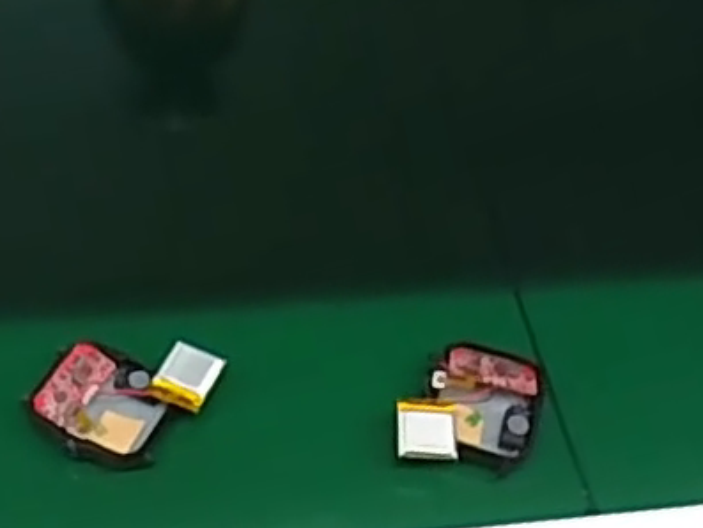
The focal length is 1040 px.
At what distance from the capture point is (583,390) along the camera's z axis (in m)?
0.378

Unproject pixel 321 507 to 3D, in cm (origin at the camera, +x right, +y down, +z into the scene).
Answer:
(-1.0, 7.9, 33.7)

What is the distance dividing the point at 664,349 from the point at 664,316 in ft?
0.056

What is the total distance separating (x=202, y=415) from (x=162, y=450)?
0.018m

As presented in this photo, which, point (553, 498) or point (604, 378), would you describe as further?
point (604, 378)

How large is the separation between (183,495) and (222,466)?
0.016 metres

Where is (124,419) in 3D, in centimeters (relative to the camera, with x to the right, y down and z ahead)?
(-7.6, 5.2, 34.3)

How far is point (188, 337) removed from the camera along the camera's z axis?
0.353 m

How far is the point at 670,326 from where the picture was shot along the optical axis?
1.336 ft

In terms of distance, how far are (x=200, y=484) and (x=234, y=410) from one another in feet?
0.088

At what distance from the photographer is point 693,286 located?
0.422 m

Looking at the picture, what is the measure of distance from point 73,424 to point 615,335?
0.671 feet

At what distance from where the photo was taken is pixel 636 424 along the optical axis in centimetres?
37.1

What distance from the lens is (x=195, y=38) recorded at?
118.2 centimetres

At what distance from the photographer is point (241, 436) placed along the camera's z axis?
13.35 inches

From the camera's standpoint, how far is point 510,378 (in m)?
0.360

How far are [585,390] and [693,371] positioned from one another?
44 millimetres

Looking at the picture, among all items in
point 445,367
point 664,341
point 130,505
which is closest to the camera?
point 130,505

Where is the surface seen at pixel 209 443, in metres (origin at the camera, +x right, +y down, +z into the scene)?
(-0.047, 0.059, 0.338)

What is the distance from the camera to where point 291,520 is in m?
0.334

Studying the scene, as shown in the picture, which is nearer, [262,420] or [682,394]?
[262,420]

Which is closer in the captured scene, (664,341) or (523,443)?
(523,443)

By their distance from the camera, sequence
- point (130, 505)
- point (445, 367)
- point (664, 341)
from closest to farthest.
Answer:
point (130, 505)
point (445, 367)
point (664, 341)
